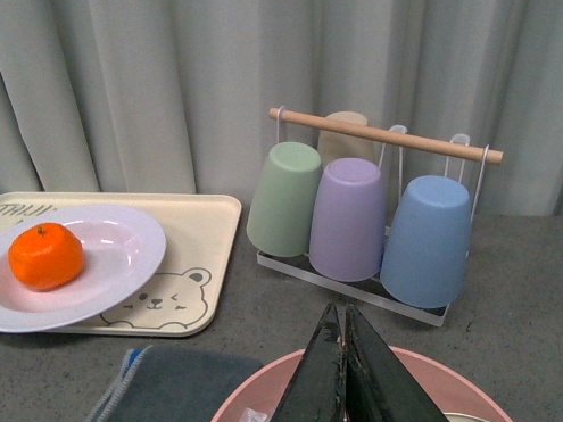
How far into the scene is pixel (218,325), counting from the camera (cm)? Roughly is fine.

about 48 cm

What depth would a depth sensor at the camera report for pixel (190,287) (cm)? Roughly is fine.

about 53 cm

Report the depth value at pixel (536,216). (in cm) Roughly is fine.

about 65 cm

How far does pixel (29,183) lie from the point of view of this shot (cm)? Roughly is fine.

about 69 cm

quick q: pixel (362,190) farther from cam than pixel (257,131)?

no

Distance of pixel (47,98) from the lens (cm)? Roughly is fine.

about 59 cm

